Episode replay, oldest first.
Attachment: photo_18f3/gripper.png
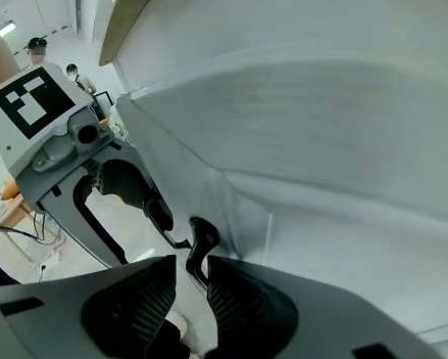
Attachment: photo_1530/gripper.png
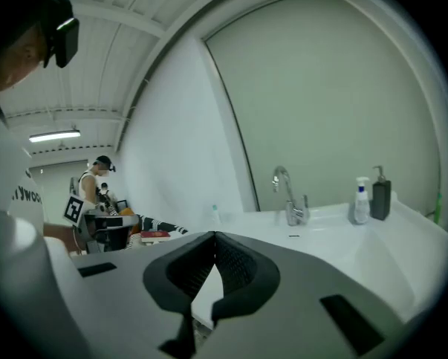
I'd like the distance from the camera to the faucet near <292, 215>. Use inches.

16.0 in

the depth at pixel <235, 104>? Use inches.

27.8 in

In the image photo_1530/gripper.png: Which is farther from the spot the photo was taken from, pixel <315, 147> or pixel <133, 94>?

pixel <133, 94>

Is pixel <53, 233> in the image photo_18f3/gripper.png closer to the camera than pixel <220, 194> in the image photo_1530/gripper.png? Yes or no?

no

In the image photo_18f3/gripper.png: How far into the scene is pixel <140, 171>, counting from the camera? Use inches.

5.6 in

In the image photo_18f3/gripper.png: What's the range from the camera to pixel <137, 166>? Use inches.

5.6 in

